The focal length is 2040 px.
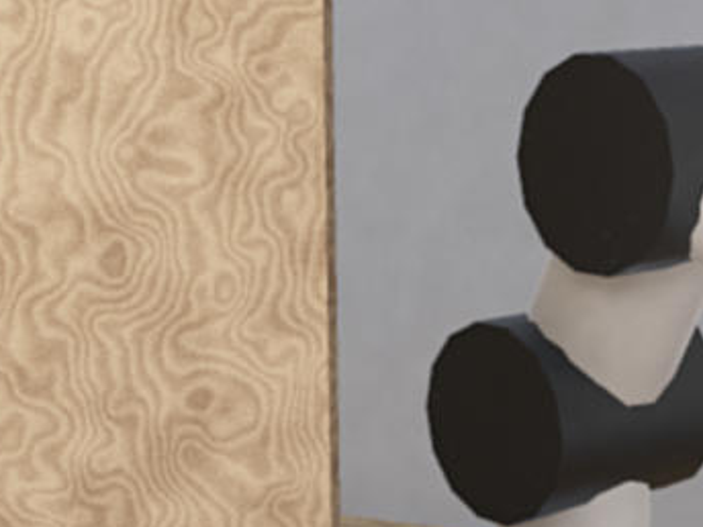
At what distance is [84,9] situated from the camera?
462mm

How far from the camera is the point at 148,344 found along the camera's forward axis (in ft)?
1.565

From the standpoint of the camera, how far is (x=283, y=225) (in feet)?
1.566

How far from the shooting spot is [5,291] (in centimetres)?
47.0

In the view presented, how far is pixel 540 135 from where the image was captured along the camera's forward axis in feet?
2.349
